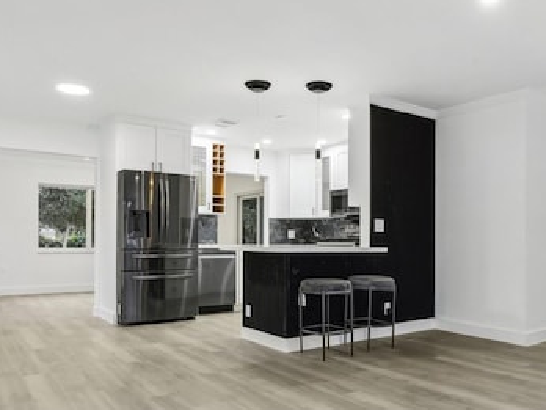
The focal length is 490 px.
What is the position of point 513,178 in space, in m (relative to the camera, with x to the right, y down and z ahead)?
(2.41, -0.26, 4.86)

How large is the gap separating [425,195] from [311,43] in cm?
256

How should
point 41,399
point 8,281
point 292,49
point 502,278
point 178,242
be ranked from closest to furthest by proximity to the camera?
point 41,399 → point 292,49 → point 502,278 → point 178,242 → point 8,281

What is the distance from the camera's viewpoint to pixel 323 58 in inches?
162

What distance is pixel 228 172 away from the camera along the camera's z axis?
7866 millimetres

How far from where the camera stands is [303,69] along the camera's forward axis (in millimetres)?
4387

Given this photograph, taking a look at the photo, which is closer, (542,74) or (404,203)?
(542,74)

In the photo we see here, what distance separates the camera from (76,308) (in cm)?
743

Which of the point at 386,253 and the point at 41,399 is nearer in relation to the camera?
the point at 41,399

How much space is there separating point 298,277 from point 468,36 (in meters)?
2.43

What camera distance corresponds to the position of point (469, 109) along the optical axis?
5354 mm

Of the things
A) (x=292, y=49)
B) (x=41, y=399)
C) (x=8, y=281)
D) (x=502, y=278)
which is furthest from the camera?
(x=8, y=281)

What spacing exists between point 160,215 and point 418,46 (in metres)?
3.62

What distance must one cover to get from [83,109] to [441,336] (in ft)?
15.7

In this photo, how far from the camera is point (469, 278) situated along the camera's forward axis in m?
5.22

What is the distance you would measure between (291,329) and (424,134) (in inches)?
108

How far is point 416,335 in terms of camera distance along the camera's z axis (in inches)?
202

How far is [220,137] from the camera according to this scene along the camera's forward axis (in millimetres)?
7351

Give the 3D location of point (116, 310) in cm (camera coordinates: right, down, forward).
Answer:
(-187, 128, 586)

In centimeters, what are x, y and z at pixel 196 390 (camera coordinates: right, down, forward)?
(-52, 126, 325)

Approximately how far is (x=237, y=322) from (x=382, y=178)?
251cm

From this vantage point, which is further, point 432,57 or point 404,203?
point 404,203

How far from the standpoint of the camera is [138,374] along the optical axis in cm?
365
